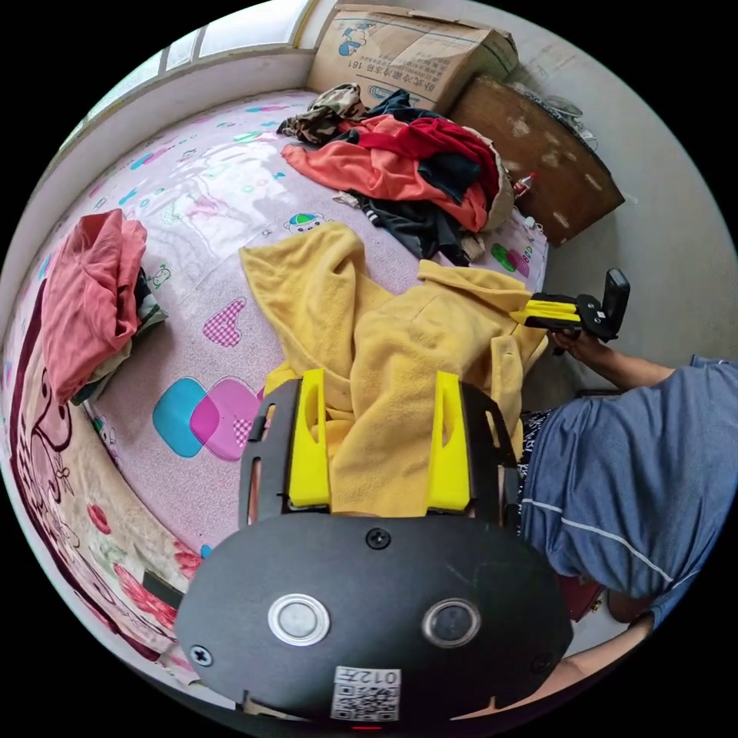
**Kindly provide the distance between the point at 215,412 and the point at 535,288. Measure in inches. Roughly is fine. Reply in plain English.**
They're about 39 inches apart.

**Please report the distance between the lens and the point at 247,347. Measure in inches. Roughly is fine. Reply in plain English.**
13 inches.

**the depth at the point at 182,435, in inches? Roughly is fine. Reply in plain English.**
10 inches.

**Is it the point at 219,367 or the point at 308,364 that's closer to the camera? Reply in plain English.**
The point at 308,364 is nearer.

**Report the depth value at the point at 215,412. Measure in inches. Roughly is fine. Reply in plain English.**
Roughly 11 inches from the viewpoint.

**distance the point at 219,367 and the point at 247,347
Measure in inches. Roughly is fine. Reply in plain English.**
Close to 2 inches.

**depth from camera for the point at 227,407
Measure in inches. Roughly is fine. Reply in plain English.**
Roughly 12 inches from the viewpoint.

